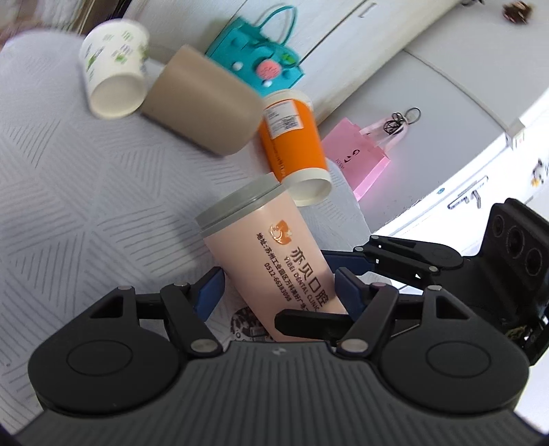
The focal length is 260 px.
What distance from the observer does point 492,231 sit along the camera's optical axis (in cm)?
14.8

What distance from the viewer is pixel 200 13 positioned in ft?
2.050

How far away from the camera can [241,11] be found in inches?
26.06

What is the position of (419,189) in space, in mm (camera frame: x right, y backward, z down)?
(501, -808, -81)

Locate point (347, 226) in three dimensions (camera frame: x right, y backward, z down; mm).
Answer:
(104, -373, 20)

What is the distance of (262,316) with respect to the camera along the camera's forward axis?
0.148 meters

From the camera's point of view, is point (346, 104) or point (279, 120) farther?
point (346, 104)

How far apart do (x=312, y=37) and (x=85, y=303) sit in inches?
41.14

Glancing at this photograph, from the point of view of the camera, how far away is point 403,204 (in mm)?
844

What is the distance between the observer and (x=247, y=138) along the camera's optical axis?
0.751 ft

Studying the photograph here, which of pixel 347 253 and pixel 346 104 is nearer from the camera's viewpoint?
pixel 347 253

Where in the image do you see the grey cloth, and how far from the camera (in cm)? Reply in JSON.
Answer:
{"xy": [69, 192], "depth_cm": 12.1}

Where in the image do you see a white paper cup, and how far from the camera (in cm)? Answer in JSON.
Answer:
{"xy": [113, 79], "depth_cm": 14.4}

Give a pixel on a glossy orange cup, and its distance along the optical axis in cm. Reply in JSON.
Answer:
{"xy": [292, 137], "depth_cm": 27.5}

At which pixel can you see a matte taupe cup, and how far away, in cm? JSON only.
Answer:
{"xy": [206, 103], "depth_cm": 19.3}

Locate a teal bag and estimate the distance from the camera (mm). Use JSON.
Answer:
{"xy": [261, 65], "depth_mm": 667}

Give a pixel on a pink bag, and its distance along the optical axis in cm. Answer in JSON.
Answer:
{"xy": [360, 158], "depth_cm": 93.8}

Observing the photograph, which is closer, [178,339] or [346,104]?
[178,339]

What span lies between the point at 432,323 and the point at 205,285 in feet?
0.328

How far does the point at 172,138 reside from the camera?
215 millimetres

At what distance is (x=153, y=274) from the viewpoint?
0.138 metres

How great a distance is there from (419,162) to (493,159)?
303 mm

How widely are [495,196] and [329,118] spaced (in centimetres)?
87.9
